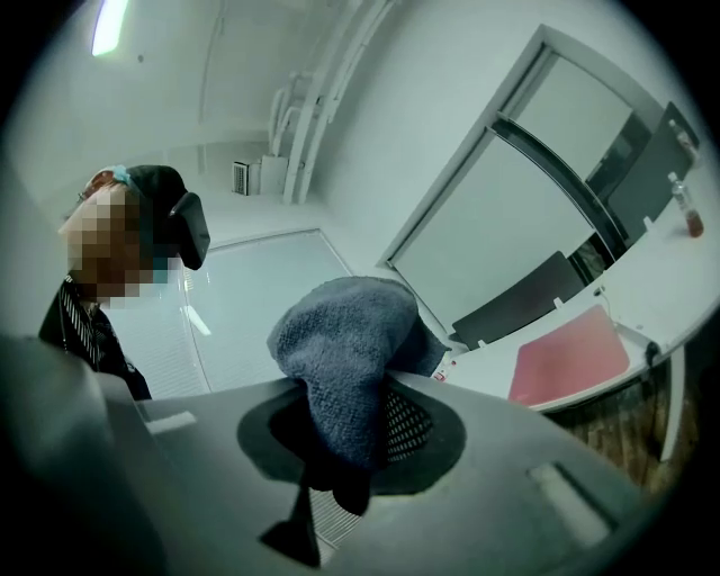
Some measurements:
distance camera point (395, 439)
Point (395, 439) sits about 7.7cm away.
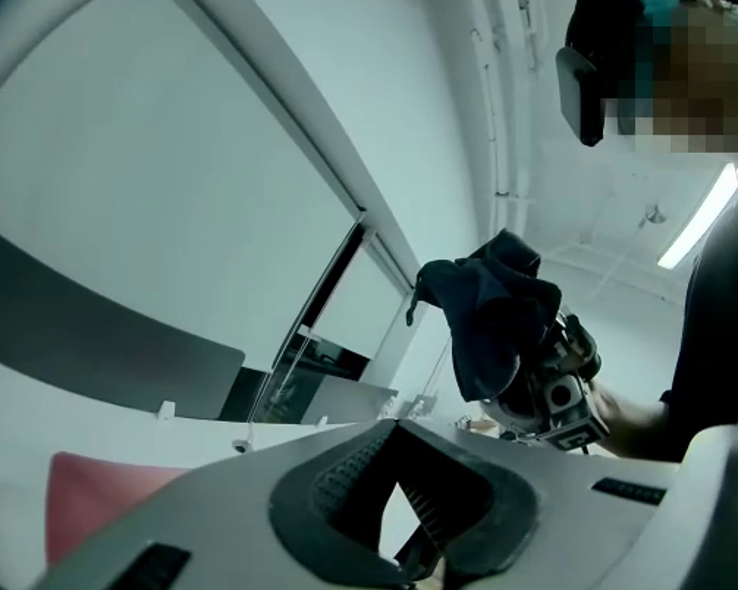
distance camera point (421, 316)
Point (421, 316) sits about 164.2cm away.
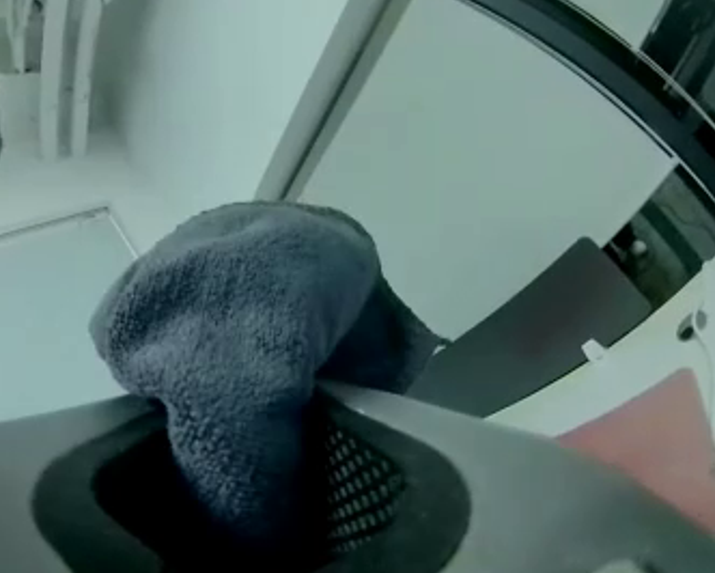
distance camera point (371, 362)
Point (371, 362) sits about 13.1cm away.
